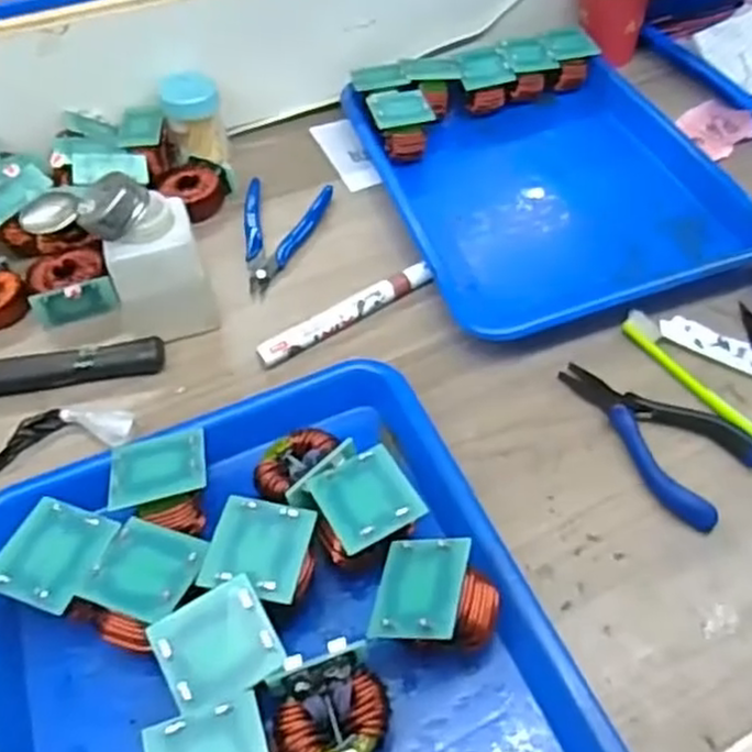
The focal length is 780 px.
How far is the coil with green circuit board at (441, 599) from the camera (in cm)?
36.7
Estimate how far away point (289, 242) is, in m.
0.58
